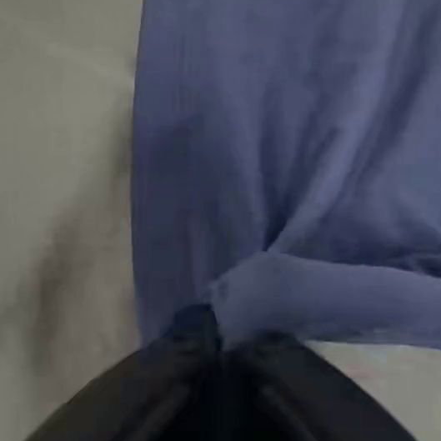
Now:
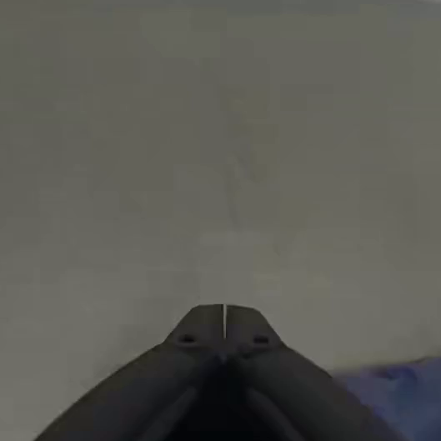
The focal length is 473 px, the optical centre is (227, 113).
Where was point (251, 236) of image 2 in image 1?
out of view
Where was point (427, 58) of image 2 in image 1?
out of view
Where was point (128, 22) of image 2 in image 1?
out of view
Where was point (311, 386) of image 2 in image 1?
on the gripper
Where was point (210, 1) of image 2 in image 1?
out of view
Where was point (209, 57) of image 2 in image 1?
out of view
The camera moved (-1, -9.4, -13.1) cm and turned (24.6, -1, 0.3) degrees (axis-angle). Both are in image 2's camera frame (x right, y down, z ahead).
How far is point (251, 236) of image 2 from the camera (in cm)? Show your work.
In image 1: out of view, so can't triangulate
Estimated depth ~ 40.4 cm
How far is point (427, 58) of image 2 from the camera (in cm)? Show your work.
In image 1: out of view, so can't triangulate
Estimated depth ~ 79.0 cm
